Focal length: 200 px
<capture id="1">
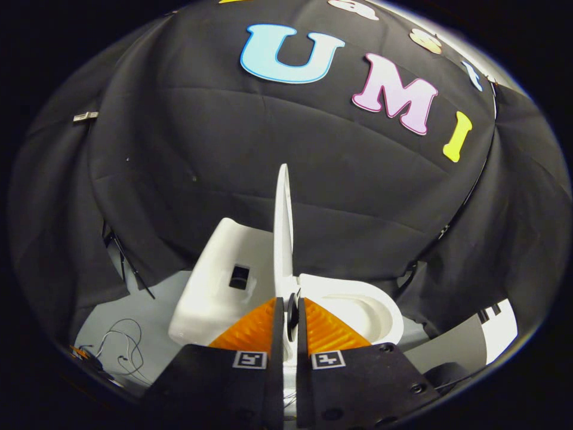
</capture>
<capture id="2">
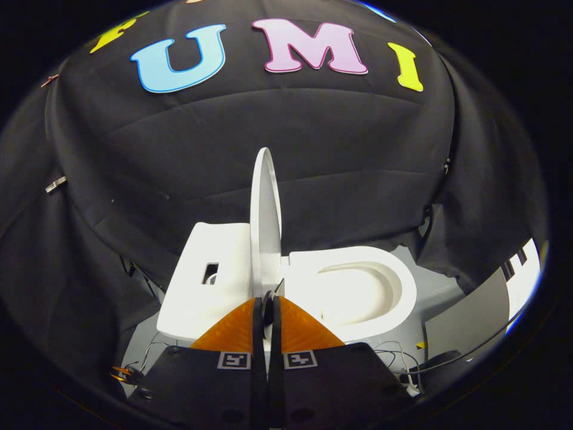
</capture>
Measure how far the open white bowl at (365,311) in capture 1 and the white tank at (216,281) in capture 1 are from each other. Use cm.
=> 57.8 centimeters.
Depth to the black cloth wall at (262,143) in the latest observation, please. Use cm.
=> 61.5 centimeters.
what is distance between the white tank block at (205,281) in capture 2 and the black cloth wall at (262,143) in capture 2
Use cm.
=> 51.4 centimeters.
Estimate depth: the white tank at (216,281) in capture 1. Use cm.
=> 32.0 centimeters.
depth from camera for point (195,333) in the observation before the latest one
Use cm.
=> 21.0 centimeters.
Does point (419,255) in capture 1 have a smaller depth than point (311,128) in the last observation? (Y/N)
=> N.
